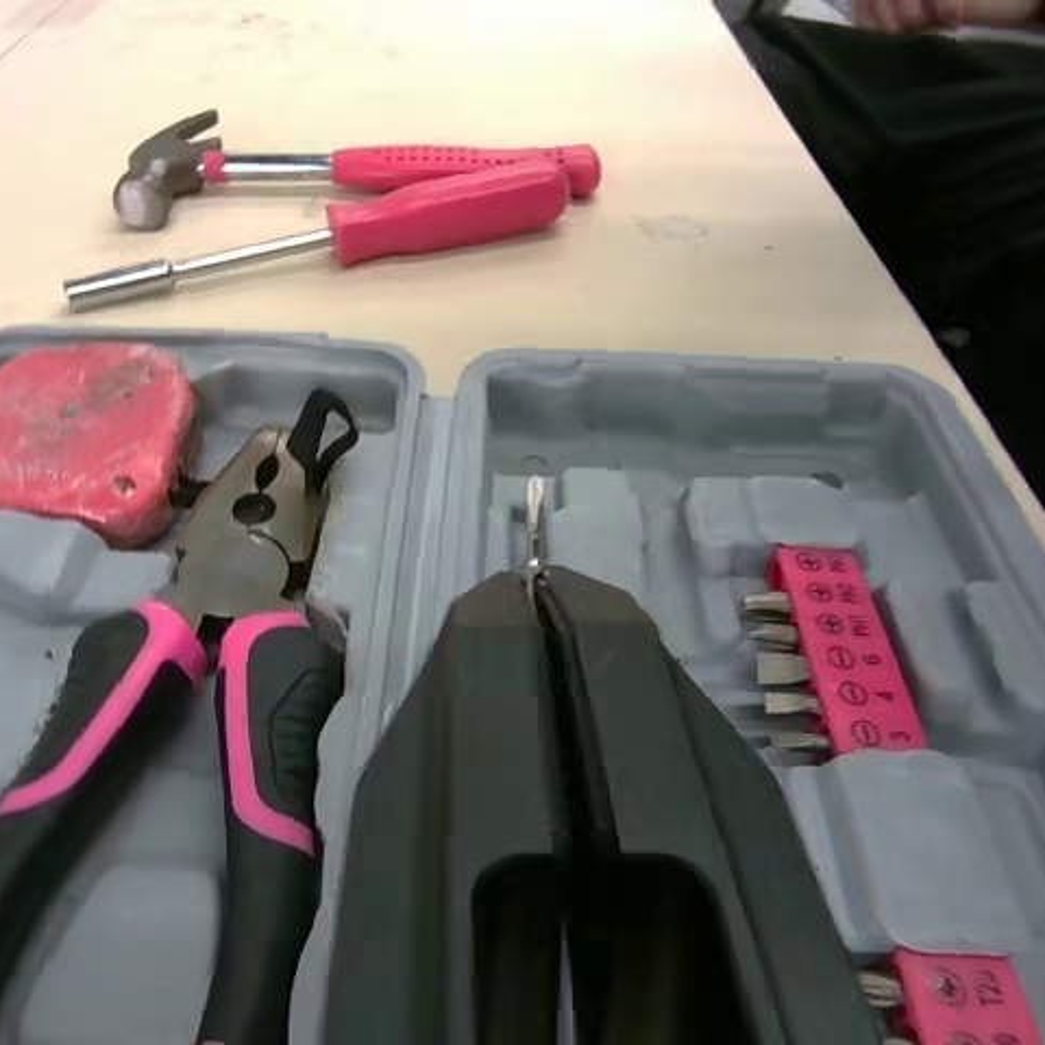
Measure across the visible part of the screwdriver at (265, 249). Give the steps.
Real size ≈ 17.6 cm
Edge pixels: (63, 290), (569, 189)
Apparent size = sqrt((569 - 63)^2 + (290 - 189)^2) = 516 px
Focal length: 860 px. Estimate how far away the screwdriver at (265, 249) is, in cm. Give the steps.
Depth = focal length * real size / apparent size = 860 * 17.6 / 516 = 29.3 cm
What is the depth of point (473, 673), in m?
0.070
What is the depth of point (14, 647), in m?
0.171
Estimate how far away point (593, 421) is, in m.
0.218
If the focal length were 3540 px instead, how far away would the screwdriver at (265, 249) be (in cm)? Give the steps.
Depth = focal length * real size / apparent size = 3540 * 17.6 / 516 = 120.7 cm
